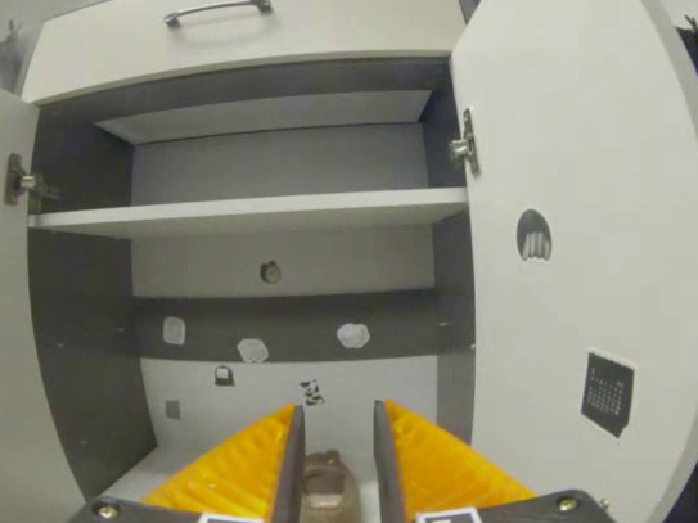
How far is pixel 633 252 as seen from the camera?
0.138 meters

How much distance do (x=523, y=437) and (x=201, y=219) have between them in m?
0.363

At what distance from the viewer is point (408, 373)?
0.645 metres

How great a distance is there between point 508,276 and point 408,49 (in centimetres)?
25.1

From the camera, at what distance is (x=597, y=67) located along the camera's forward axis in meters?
0.138

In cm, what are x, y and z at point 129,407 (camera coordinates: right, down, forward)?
(-35.7, 28.1, 56.9)

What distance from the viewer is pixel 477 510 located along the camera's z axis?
7.0 cm

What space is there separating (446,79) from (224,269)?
0.462 metres

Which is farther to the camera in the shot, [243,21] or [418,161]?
[418,161]

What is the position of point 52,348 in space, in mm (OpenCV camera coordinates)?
(-352, 127, 389)

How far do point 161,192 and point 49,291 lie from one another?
289mm

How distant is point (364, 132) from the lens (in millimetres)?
625

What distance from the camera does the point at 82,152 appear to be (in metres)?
0.460

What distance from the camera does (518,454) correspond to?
0.246 m

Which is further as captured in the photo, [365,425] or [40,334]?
[365,425]

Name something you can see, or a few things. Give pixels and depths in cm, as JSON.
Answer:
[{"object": "shoe cabinet", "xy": [255, 212], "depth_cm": 36.9}, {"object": "handle", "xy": [217, 8], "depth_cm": 33.2}]

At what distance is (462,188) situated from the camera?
364 millimetres
